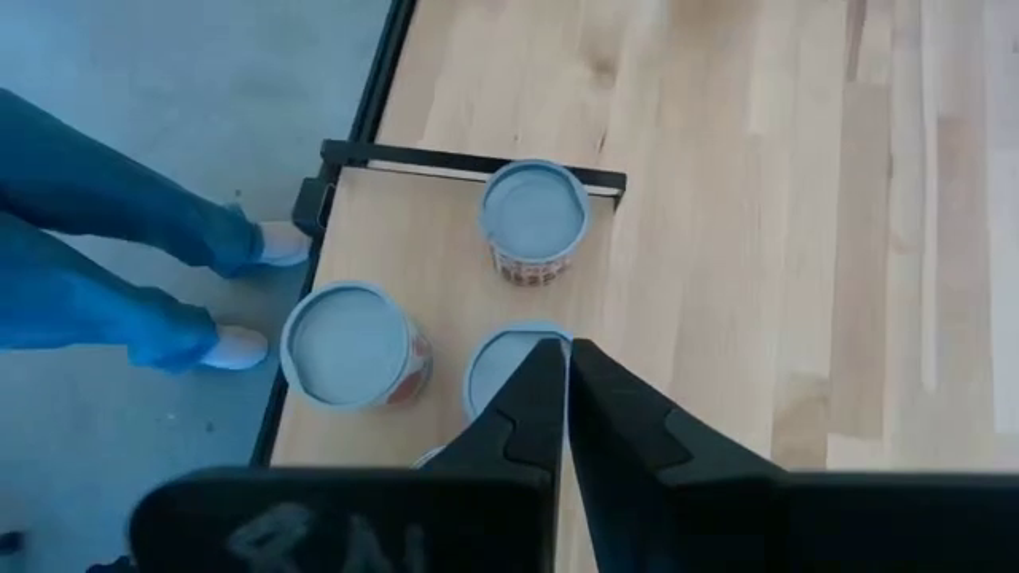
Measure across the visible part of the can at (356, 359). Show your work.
Actual size ≈ 6.5 cm
Edges: (356, 282), (356, 409)
Size in pixels = 409 - 282 = 127 px
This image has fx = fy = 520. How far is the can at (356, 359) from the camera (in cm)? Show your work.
Distance = focal length * actual size / size in pixels = 520 * 6.5 / 127 = 26.6 cm
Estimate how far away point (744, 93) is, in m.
0.544
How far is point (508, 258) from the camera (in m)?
0.300
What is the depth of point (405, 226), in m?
0.360
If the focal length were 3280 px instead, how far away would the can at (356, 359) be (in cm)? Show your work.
Distance = focal length * actual size / size in pixels = 3280 * 6.5 / 127 = 167.9 cm
